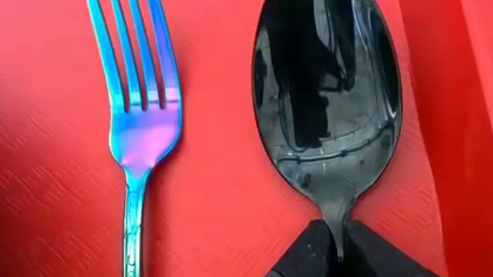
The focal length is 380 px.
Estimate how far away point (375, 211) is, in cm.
11.1
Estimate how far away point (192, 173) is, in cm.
12.2
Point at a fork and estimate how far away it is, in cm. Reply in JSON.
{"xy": [146, 125], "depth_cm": 12.2}
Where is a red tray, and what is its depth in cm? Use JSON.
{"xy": [15, 99], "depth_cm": 13.7}
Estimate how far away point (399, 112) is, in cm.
10.4
